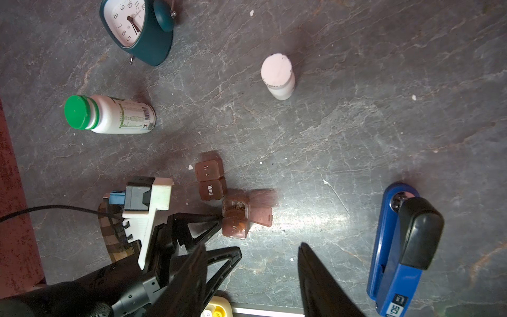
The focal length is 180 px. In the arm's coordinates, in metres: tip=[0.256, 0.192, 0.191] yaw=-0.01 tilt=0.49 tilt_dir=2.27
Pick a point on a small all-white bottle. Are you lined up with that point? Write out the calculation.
Small all-white bottle: pixel (278, 77)
Spot straight below the gripper: (288, 177)
Gap right in the image ≈ -0.003 m
Gap up in the image ≈ 0.114 m
Image right, in the arm's axes = (cos(yaw), sin(yaw)) = (cos(-0.01), sin(-0.01)) = (1.000, -0.010)
Image up, in the arm's axes = (-sin(yaw), cos(yaw)) = (0.010, 1.000)
Move = gap right * image right + gap up * image up = -0.003 * (1.000, -0.010) + 0.114 * (0.010, 1.000) = (-0.002, 0.114) m
Goal = tip + move = (0.256, 0.192) + (-0.002, 0.114) = (0.254, 0.306) m
Distance to move = sqrt((-0.002)^2 + 0.114^2) = 0.114 m
Lined up (within 0.02 m)? 0.114 >= 0.02, so no
